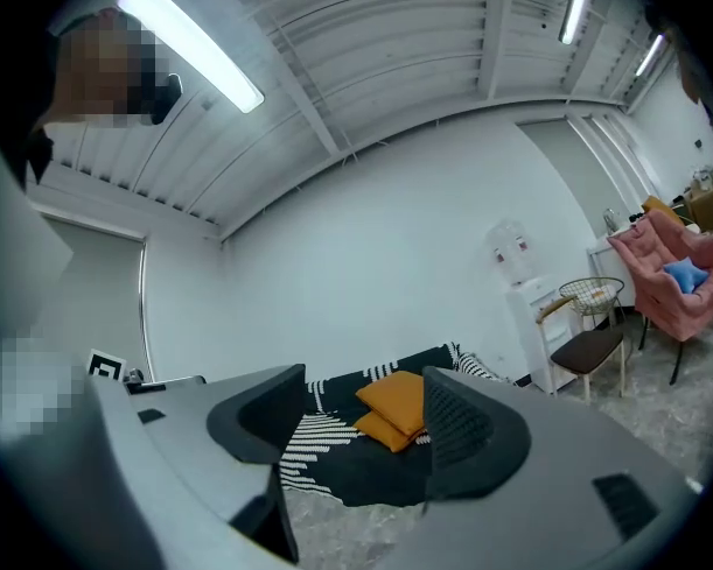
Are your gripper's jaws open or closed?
Open
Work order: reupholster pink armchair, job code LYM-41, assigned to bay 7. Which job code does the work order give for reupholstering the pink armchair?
The job code for the pink armchair is LYM-41.
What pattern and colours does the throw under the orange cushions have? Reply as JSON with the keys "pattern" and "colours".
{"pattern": "striped", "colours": ["black", "white"]}
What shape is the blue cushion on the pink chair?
A star
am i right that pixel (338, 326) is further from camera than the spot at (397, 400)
Yep.
